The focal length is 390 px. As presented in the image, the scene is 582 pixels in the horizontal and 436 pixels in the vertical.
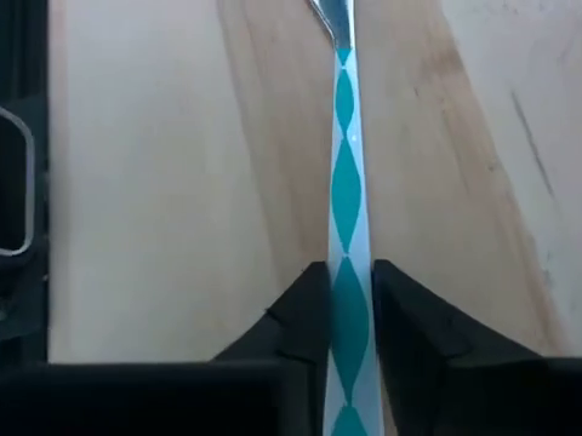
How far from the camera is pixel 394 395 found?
0.082 m

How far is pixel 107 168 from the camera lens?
120mm

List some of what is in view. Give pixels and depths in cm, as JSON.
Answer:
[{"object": "slim silver knife", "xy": [344, 144], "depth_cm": 11.1}]

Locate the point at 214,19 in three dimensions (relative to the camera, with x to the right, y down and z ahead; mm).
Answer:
(-25, -65, 130)

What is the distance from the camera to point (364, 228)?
104 millimetres

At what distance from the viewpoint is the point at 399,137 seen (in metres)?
0.110

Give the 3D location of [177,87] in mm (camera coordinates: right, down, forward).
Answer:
(-35, -40, 125)

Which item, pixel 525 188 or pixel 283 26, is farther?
pixel 283 26

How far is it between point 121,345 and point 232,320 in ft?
0.099

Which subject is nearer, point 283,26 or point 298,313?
point 298,313

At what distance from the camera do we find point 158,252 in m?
0.111

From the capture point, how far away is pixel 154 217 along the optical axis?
0.114 meters

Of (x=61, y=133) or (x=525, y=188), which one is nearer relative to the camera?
(x=525, y=188)

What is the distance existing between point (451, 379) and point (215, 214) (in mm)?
76

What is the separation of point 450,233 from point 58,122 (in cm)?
12.1

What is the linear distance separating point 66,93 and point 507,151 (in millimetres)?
135

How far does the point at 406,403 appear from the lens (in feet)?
0.245

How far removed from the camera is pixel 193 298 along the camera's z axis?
0.106 meters
